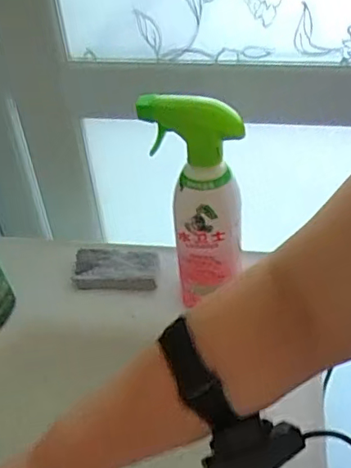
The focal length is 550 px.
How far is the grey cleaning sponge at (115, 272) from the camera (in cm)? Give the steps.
Opposite edges: (74, 268), (159, 270)
Physical size ≈ 9.8 cm
Size in pixels = sqrt((159 - 74)^2 + (270 - 268)^2) = 85 px
Distance from the camera = focal length * physical size / size in pixels = 550 * 9.8 / 85 = 63.4 cm
